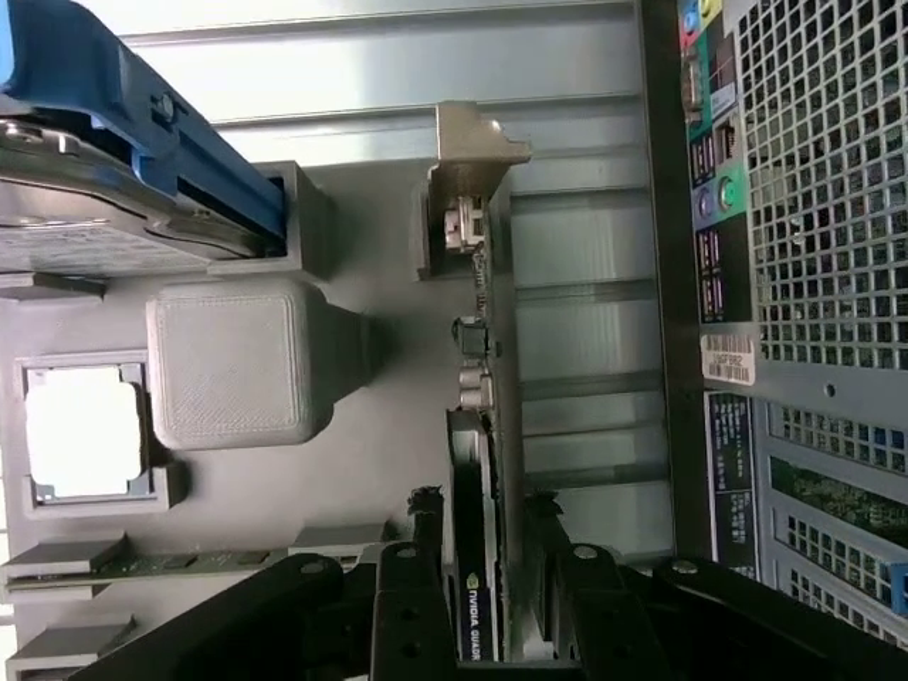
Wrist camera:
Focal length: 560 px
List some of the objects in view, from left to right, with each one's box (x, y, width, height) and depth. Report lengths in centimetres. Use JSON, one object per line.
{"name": "blue plastic drive caddy", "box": [0, 0, 285, 241], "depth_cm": 7.8}
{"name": "gray square box", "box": [148, 278, 218, 172], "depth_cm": 9.2}

